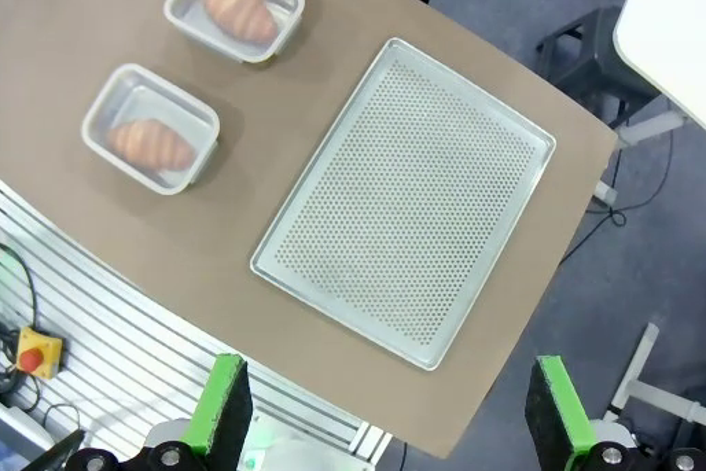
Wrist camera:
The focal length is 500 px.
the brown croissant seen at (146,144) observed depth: 63.0 cm
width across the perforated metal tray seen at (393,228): 30.6 cm
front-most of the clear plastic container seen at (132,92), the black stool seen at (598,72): the clear plastic container
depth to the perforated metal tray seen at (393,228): 71.2 cm
